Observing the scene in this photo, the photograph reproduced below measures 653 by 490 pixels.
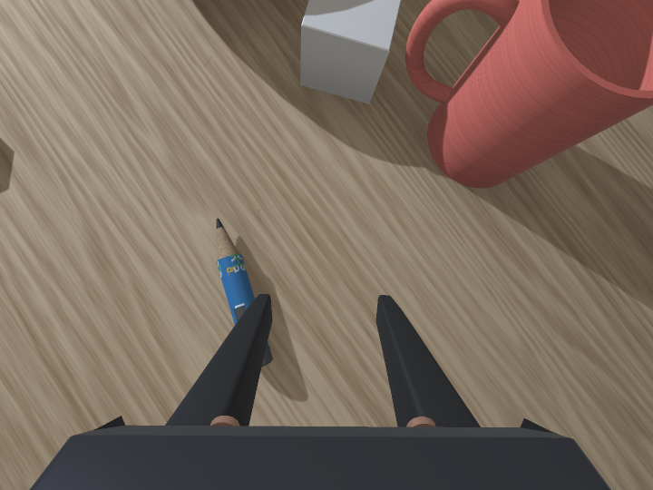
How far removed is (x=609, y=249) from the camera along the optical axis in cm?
21.1

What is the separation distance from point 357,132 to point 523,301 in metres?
0.155

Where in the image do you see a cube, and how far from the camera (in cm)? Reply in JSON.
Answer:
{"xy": [346, 45], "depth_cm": 16.5}

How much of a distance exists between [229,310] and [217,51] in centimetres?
17.0

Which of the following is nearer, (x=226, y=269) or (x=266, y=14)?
(x=226, y=269)

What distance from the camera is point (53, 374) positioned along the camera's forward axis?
0.169 metres

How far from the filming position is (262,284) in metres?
0.186

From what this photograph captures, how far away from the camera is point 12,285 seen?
0.173m

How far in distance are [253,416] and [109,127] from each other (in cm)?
19.5

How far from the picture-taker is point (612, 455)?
0.191 meters

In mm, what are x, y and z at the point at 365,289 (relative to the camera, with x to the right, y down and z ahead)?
(25, 28, 191)

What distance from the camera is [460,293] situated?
0.645ft

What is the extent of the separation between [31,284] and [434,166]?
0.834ft

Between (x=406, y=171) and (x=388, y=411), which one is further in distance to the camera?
(x=406, y=171)

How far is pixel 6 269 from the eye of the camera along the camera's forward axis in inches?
6.85

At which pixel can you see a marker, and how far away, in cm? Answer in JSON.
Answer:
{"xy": [235, 279], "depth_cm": 17.0}

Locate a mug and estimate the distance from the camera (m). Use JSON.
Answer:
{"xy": [534, 82], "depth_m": 0.123}

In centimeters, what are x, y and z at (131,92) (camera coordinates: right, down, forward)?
(-12.4, -9.7, 19.5)

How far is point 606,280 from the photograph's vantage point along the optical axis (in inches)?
8.16
